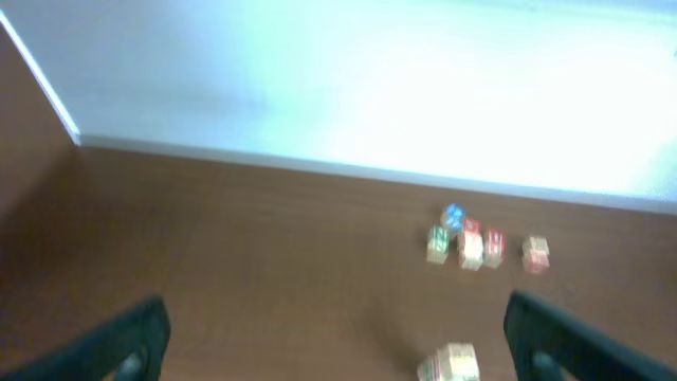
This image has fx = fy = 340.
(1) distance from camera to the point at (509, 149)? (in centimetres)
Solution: 67.9 cm
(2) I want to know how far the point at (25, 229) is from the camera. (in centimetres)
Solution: 56.4 cm
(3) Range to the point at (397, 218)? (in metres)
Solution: 0.647 m
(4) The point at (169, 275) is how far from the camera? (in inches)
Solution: 20.9 in
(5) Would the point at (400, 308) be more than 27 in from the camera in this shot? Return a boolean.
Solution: false
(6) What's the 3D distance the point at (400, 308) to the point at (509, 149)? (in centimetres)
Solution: 38.8 cm
